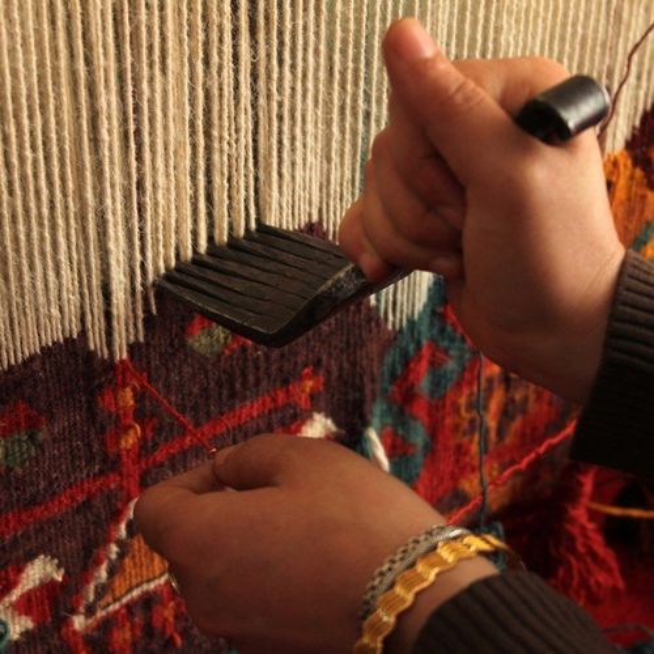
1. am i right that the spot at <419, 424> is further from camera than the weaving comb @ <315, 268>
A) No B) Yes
B
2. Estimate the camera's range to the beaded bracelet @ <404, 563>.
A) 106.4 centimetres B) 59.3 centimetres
B
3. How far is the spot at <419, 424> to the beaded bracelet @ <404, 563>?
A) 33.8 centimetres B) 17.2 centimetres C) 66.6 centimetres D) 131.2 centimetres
A
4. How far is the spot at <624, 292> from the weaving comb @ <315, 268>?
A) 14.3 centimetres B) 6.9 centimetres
A
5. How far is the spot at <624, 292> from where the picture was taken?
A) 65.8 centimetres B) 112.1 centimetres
A
